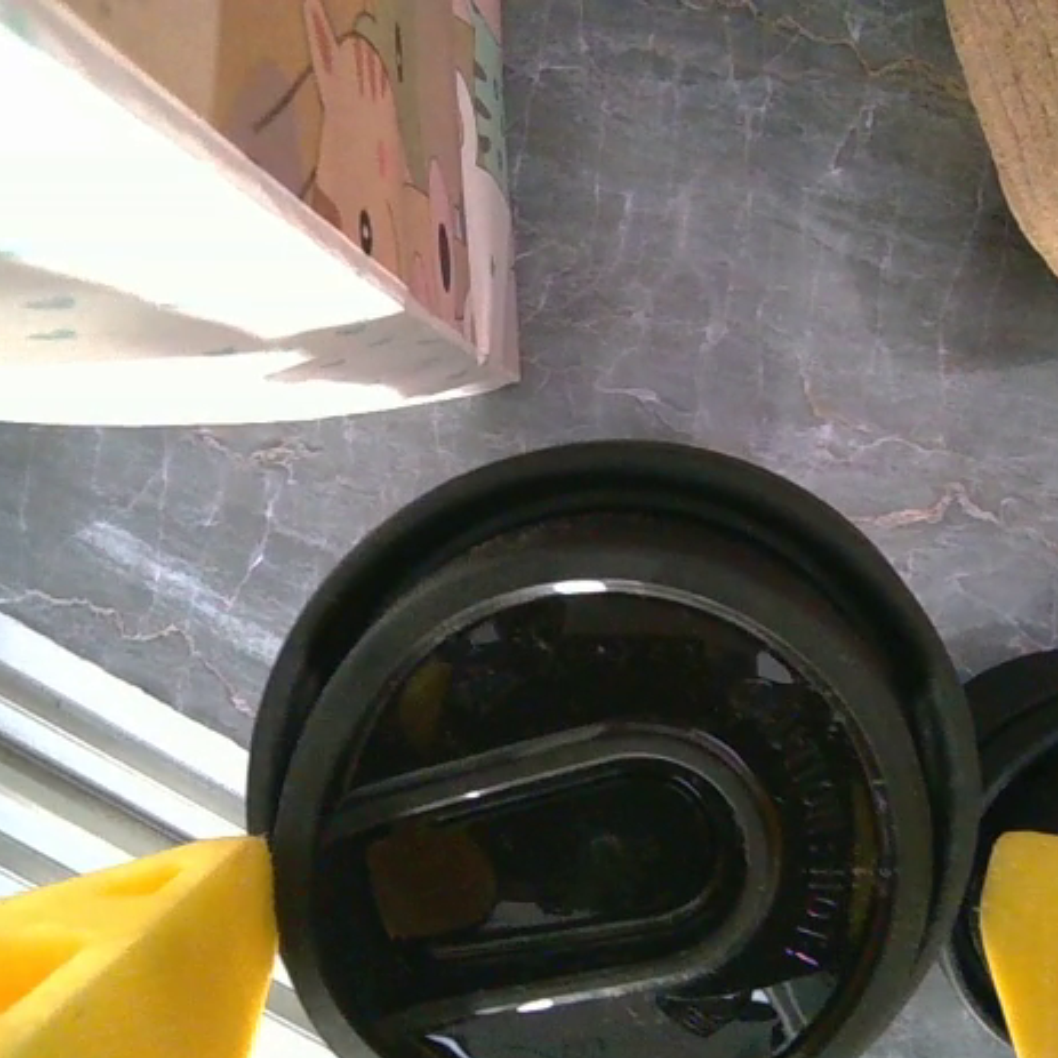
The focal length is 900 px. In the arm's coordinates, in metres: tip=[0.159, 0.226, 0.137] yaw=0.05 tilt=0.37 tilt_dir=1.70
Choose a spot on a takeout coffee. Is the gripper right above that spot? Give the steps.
Takeout coffee: at (606, 780)
Spot straight below the gripper: (631, 859)
Error right in the picture: about -0.003 m
Error up in the picture: about 0.009 m
Picture right, in the arm's axes = (cos(yaw), sin(yaw)) = (cos(0.05), sin(0.05)) = (0.999, 0.050)
Picture up, in the arm's axes = (-sin(yaw), cos(yaw)) = (-0.050, 0.999)
Move = error right * picture right + error up * picture up = -0.003 * (0.999, 0.050) + 0.009 * (-0.050, 0.999) = (-0.003, 0.009) m
Goal = tip + move = (0.159, 0.226) + (-0.003, 0.009) = (0.156, 0.235) m
Distance to move = sqrt((-0.003)^2 + 0.009^2) = 0.009 m
Lined up (within 0.02 m)? 0.009 < 0.02, so yes
